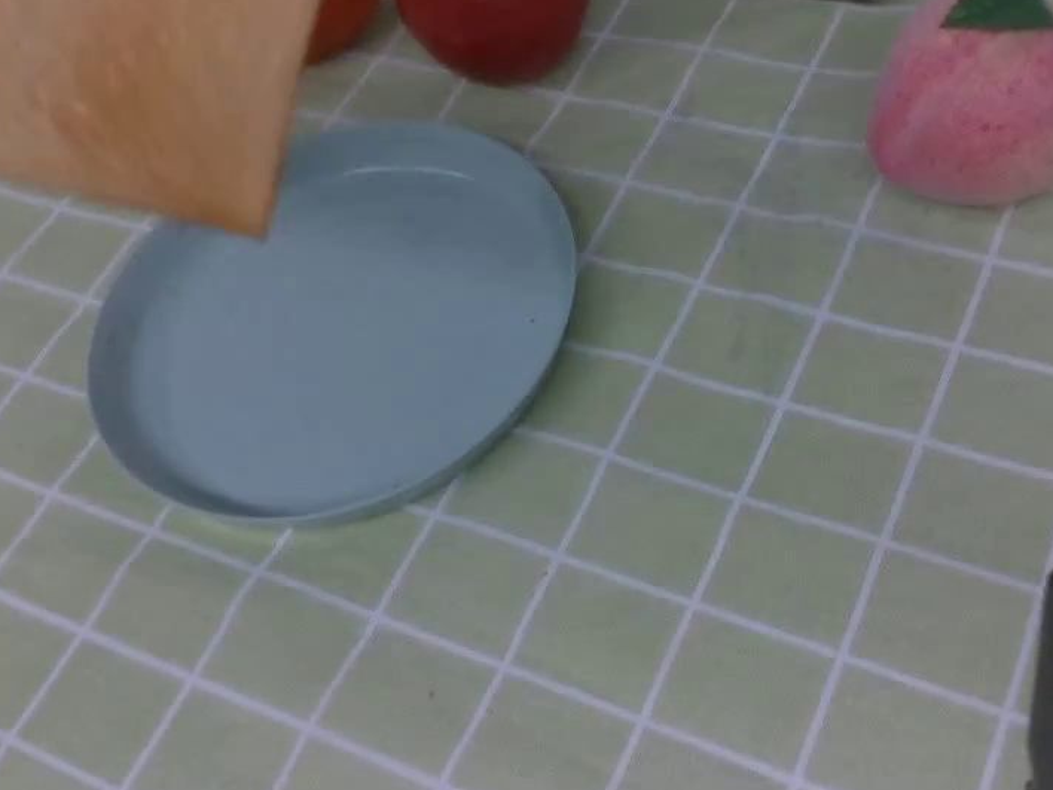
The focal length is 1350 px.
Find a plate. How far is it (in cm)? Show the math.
Pixel: (320, 359)
Endpoints: (124, 465), (558, 197)
Size in pixels = √((558 − 124)² + (465 − 197)²) = 510 px
Real size ≈ 18.7 cm
Distance from the camera = focal length × real size ÷ size in pixels = 1350 × 18.7 ÷ 510 = 49.5 cm
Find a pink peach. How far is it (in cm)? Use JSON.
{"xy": [994, 84], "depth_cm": 43.3}
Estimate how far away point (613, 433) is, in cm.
46.4
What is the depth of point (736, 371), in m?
0.469
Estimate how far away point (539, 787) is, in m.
0.395
